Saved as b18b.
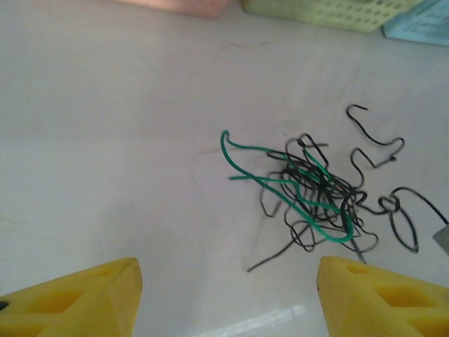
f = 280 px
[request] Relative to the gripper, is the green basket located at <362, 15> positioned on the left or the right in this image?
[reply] Right.
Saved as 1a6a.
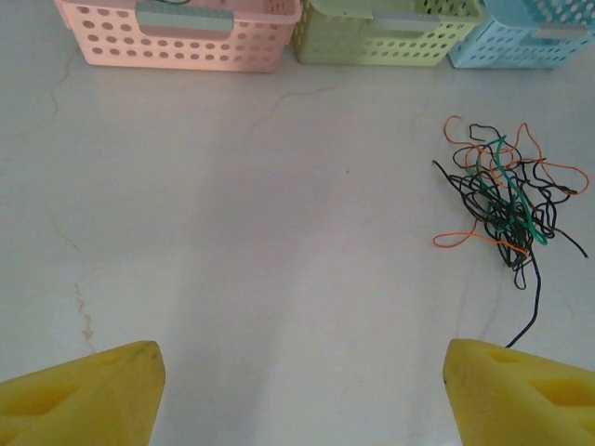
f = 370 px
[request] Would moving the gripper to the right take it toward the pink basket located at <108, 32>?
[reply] No.
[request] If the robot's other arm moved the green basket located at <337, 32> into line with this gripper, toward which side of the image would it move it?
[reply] Left.
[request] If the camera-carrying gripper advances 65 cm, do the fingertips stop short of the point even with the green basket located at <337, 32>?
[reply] No.
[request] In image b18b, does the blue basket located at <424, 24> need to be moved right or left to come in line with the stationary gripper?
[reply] Left.
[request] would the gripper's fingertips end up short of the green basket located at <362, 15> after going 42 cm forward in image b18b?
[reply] No.
